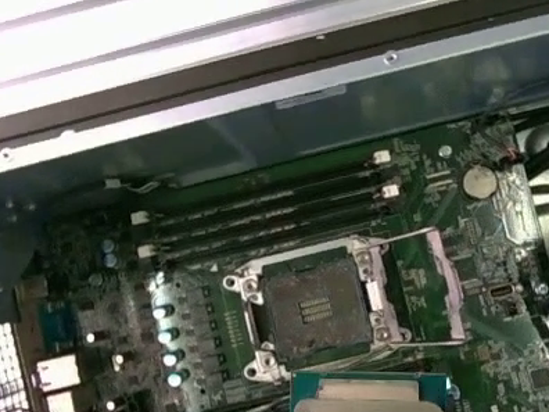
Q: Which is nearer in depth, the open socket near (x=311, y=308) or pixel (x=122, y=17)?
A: The open socket near (x=311, y=308) and pixel (x=122, y=17) differ in depth, and the closer of them is the open socket near (x=311, y=308).
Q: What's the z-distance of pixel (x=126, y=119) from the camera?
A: The range from the camera to pixel (x=126, y=119) is 198mm.
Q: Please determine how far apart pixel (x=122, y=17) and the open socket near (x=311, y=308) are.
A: Straight-line distance, pixel (x=122, y=17) to the open socket near (x=311, y=308): 233mm.
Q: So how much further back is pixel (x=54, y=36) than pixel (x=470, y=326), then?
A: How much farther pixel (x=54, y=36) is than pixel (x=470, y=326) from the camera: 76mm.
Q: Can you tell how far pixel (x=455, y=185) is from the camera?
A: The estimated depth of pixel (x=455, y=185) from the camera is 327mm.
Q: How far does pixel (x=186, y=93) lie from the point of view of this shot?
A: By my estimate, pixel (x=186, y=93) is 196mm from the camera.
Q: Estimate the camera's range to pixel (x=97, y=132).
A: By my estimate, pixel (x=97, y=132) is 200mm from the camera.
